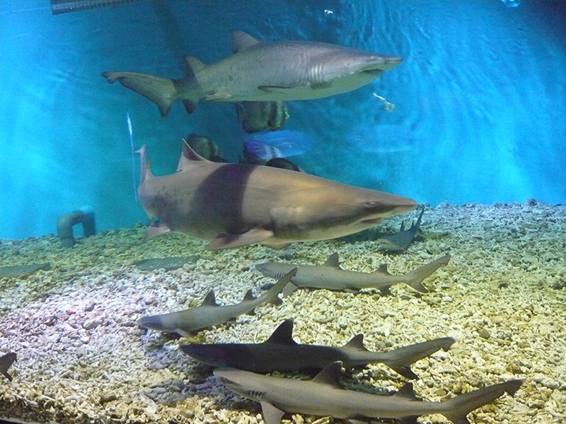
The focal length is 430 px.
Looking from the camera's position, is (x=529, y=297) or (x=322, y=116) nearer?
(x=529, y=297)

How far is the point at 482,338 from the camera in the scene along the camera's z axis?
3092mm

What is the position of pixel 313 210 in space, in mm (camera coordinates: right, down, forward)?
(143, -8, 2064)

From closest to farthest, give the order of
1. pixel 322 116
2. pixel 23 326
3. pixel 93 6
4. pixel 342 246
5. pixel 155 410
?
pixel 155 410, pixel 23 326, pixel 342 246, pixel 93 6, pixel 322 116

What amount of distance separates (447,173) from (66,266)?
34.9ft

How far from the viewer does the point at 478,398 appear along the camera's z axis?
6.57 ft

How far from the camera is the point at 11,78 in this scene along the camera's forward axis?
1394cm

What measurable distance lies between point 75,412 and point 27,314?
2008mm

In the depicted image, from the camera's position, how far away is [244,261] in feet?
17.2

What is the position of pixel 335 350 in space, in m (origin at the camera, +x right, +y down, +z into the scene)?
(0.31, 0.82, 2.58)

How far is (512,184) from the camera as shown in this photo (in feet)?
40.3

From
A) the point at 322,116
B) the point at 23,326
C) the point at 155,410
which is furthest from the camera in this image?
the point at 322,116

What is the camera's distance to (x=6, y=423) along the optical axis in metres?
2.69

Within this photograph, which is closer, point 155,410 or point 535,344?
point 155,410

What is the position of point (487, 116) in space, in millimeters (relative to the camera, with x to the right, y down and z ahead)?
(6098, -2843, 12992)

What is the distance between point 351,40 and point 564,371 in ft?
34.8

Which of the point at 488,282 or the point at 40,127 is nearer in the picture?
the point at 488,282

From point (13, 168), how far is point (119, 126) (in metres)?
4.73

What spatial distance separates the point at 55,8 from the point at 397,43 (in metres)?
9.15

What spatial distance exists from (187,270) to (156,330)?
171 centimetres

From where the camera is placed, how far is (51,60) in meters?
12.8

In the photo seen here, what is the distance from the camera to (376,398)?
6.91ft

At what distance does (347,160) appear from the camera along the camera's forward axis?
12328 millimetres
